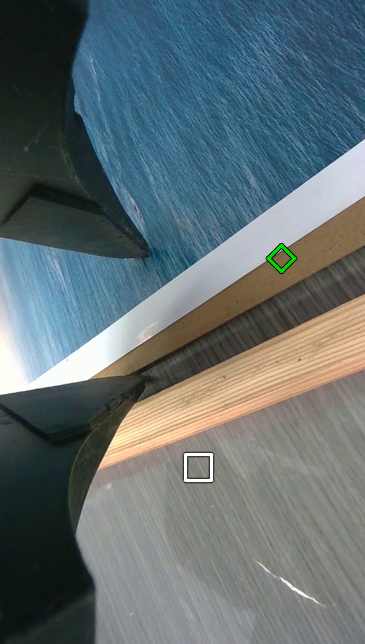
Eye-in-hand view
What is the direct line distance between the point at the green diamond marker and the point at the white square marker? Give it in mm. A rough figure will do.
Around 91 mm.
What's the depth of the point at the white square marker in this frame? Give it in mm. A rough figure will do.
Around 137 mm.
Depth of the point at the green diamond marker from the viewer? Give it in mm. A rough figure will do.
Around 122 mm.
